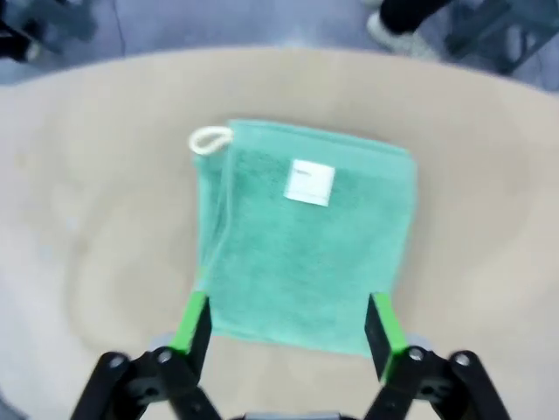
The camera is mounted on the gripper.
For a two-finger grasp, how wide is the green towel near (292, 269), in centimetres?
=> Probably around 17.5 cm.
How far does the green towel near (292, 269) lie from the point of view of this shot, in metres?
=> Close to 0.253 m.
